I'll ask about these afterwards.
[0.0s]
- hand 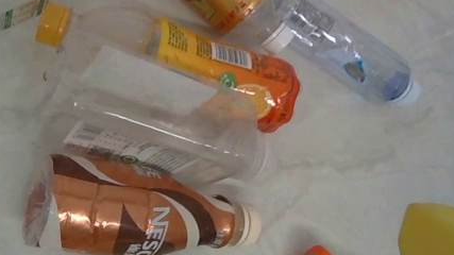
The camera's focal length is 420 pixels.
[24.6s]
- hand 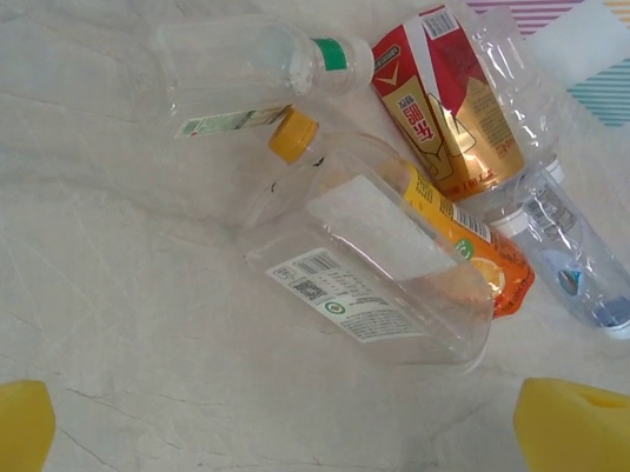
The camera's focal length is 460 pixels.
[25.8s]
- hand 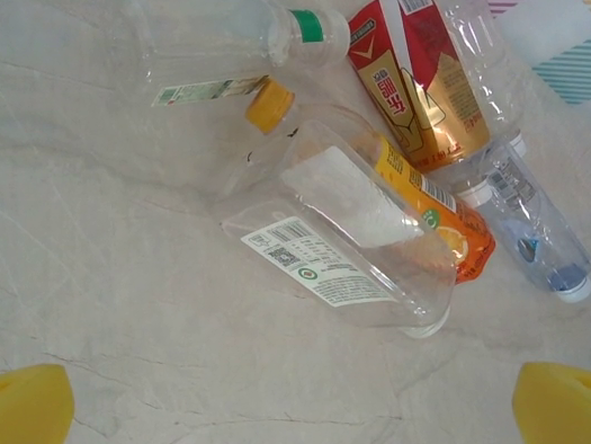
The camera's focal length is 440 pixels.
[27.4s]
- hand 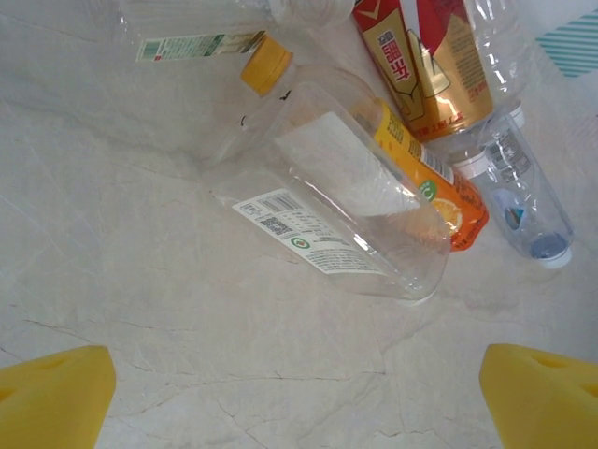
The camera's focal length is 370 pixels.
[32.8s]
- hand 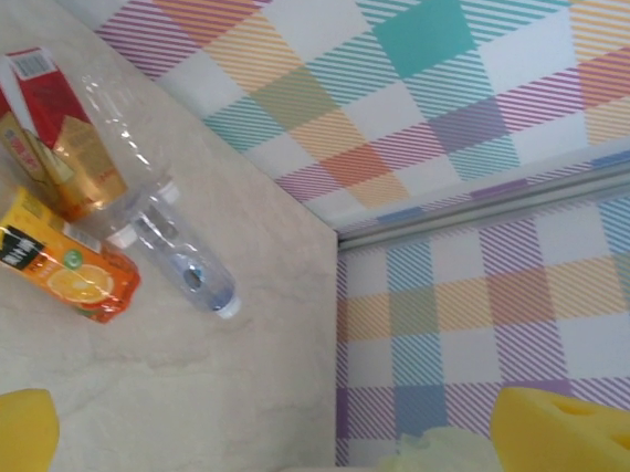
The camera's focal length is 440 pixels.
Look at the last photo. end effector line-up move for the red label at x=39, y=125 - Left 185 mm, up 9 mm
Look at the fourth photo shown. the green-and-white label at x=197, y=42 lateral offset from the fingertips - Left 52 mm
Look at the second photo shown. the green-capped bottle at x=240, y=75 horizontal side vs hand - Left
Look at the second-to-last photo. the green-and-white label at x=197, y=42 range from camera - 195 mm
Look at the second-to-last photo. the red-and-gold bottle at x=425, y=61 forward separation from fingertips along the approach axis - 221 mm
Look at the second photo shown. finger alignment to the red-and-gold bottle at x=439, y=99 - Right 115 mm, up 12 mm
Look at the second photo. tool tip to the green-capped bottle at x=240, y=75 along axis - 198 mm
